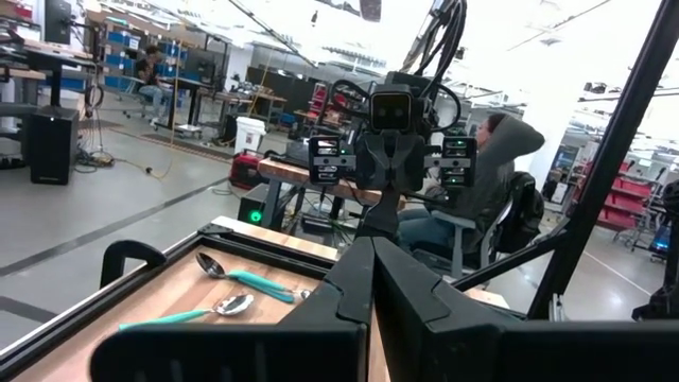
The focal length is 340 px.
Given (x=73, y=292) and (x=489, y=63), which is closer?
(x=73, y=292)

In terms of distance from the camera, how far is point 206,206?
3252 millimetres

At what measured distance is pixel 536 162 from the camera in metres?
4.90

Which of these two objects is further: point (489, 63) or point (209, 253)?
point (489, 63)

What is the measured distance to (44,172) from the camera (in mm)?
2883

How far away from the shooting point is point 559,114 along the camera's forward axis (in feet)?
15.63

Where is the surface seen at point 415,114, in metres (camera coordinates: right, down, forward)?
(0.085, -0.092, 0.397)

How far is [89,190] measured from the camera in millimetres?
2958

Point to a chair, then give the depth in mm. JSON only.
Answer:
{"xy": [522, 215], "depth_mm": 1941}

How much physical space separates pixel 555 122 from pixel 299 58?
383.9 centimetres

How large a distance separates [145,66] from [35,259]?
4019 mm

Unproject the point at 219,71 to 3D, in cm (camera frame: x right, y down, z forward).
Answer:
(-186.7, -186.0, 521.0)

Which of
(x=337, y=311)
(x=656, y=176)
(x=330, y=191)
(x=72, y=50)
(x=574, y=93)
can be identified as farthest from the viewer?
(x=656, y=176)

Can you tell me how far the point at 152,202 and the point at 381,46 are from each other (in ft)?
12.11

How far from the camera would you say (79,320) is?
44.3 centimetres

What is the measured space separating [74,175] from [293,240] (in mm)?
3320

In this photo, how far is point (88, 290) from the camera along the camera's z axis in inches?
69.82

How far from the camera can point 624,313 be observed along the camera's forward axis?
9.941 ft
